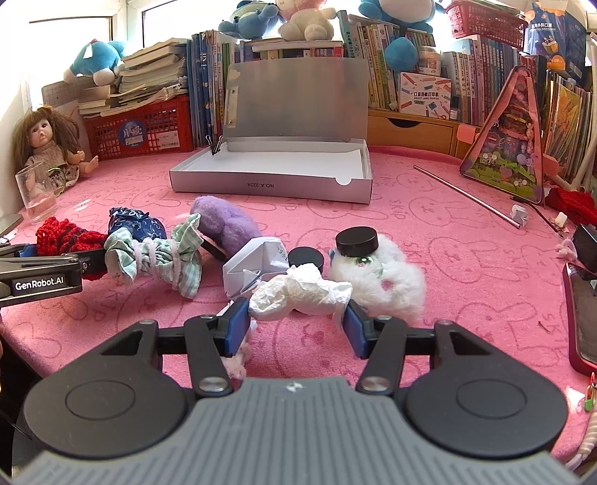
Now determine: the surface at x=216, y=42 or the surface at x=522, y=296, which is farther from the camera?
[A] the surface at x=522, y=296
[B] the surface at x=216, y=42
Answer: B
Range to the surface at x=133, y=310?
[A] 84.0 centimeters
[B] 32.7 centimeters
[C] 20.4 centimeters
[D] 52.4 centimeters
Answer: C
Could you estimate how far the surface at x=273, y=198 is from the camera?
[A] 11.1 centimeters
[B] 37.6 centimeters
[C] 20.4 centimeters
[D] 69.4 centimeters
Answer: B
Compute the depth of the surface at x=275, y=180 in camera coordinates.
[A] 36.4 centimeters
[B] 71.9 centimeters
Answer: A
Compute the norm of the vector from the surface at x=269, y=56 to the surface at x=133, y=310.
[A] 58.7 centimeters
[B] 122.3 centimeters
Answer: A
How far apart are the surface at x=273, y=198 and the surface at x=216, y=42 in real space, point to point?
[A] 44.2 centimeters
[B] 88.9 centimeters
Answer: A
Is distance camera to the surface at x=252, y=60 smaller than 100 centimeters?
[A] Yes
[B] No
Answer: A
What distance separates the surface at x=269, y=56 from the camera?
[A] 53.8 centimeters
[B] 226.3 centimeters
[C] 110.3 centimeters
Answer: A
